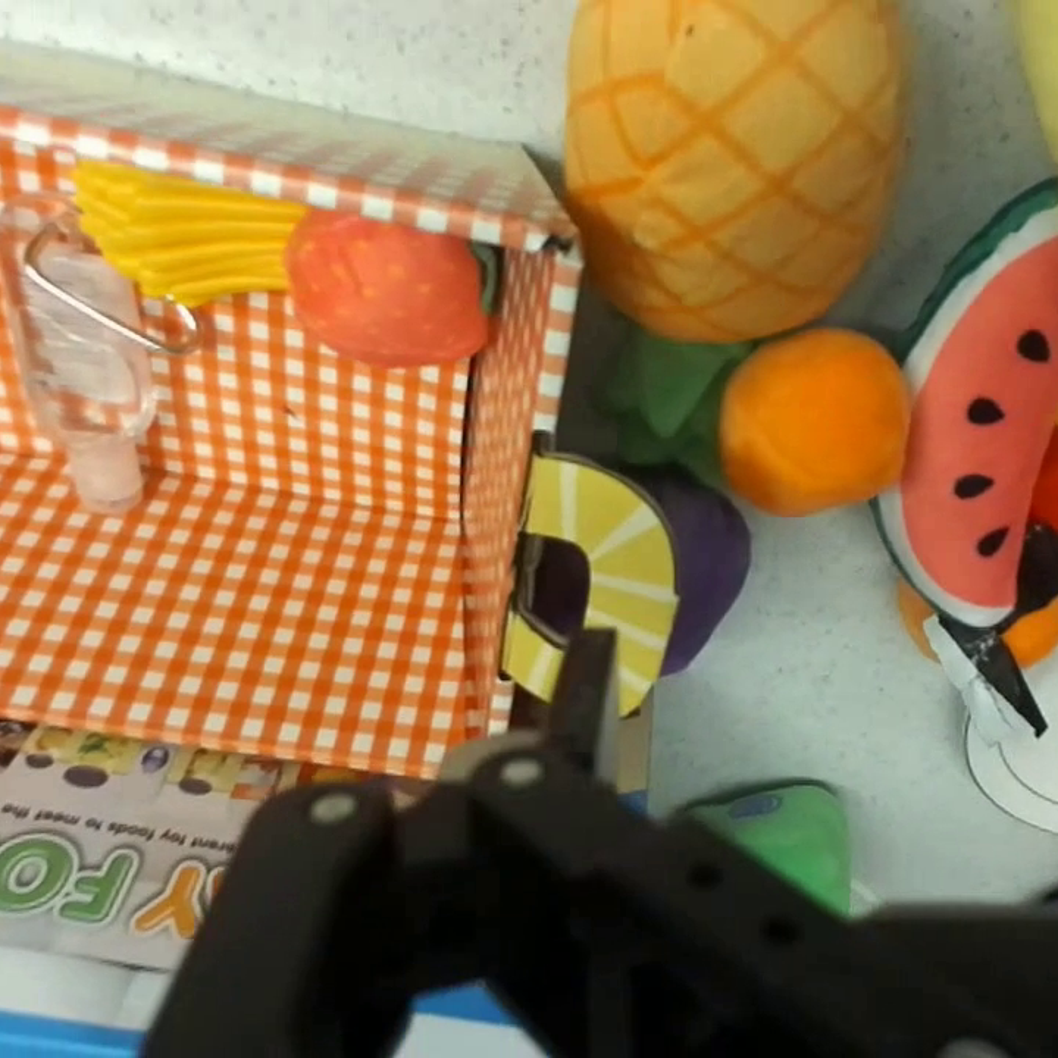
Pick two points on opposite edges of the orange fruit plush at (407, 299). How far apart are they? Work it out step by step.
Actual span ≈ 5.1 cm
Edges: (287, 273), (488, 318)
Apparent span = sqrt((488 - 287)^2 + (318 - 273)^2) = 206 px
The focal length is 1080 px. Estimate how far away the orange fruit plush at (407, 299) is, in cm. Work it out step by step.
Distance = focal length * actual span / apparent span = 1080 * 5.1 / 206 = 26.7 cm
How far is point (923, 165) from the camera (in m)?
0.301
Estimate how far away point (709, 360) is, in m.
0.308
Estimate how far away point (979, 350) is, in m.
0.289
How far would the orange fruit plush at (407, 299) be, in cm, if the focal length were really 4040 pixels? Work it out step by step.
Distance = focal length * actual span / apparent span = 4040 * 5.1 / 206 = 100.0 cm
